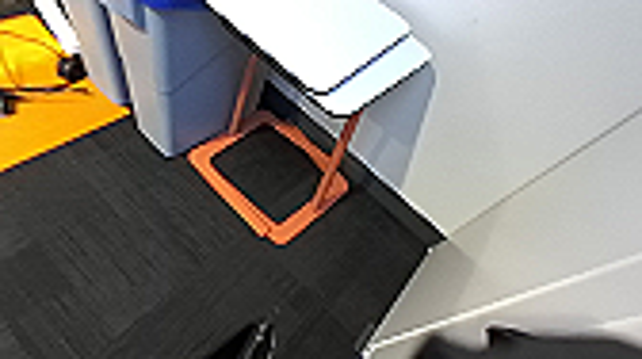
- depth reading for the small white counter seen at <326, 43>: 28.1 inches.
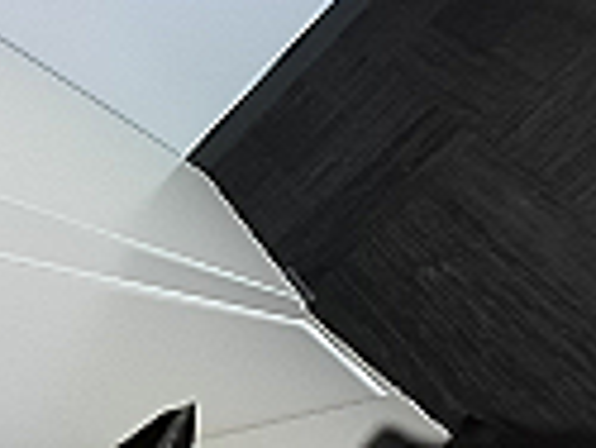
- depth reading for the spot at <236, 216>: 45.0 inches.
